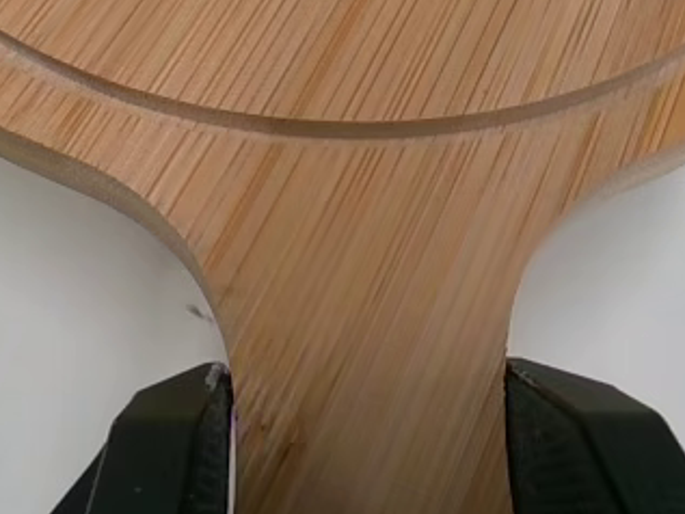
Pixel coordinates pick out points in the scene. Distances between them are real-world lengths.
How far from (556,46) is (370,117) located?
0.03m

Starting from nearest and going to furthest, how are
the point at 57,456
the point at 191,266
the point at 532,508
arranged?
the point at 532,508 → the point at 191,266 → the point at 57,456

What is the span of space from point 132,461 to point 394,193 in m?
0.05

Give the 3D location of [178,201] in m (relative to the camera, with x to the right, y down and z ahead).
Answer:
(-0.020, -0.007, 0.102)

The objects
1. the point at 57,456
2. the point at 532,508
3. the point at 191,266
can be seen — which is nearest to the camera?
the point at 532,508

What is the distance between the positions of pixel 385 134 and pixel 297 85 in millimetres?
14

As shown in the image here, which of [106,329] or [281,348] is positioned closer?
[281,348]

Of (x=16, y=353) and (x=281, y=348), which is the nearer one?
(x=281, y=348)

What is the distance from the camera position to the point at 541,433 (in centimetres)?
8.2

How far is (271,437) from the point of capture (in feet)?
0.29

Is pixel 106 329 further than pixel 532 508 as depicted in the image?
Yes

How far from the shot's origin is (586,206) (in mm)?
110

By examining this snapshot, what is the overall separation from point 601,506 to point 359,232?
0.04m

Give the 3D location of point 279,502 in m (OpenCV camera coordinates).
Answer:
(-0.007, 0.026, 0.087)

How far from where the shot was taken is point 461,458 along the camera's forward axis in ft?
0.30

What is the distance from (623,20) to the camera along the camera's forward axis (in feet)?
0.39

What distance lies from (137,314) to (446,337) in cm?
8.9

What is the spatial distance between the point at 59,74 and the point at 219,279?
3.6cm

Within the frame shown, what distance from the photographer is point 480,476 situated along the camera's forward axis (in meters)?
0.09

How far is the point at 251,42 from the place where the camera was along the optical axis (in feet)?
0.37

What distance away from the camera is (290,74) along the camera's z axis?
0.11 m

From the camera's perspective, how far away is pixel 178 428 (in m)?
0.07

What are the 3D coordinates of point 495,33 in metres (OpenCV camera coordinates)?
(0.020, -0.030, 0.117)
